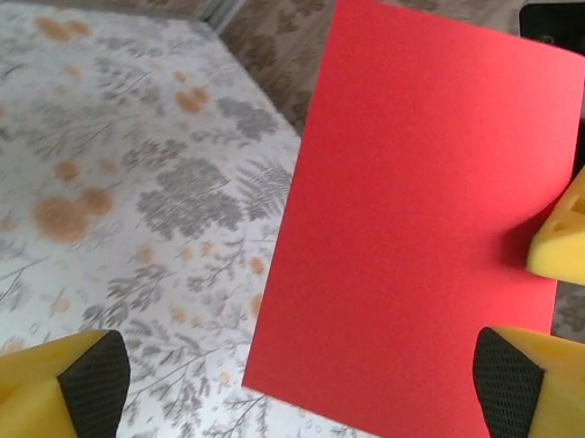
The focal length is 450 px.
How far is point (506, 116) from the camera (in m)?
0.167
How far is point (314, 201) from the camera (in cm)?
16.1
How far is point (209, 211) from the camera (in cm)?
51.3
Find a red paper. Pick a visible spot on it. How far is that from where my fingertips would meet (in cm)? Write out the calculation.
Where the fingertips would meet: at (299, 349), depth ≈ 9.4 cm
Red paper: at (434, 160), depth ≈ 16.3 cm
Forward = object depth - fingertip depth = 16.3 - 9.4 = 6.9 cm
Right of the fingertips ≈ 5.0 cm
Down from the fingertips ≈ -4.3 cm
Straight-line distance = √(forward² + right² + down²) = √(6.9² + 5.0² + (-4.3)²) = 9.5 cm
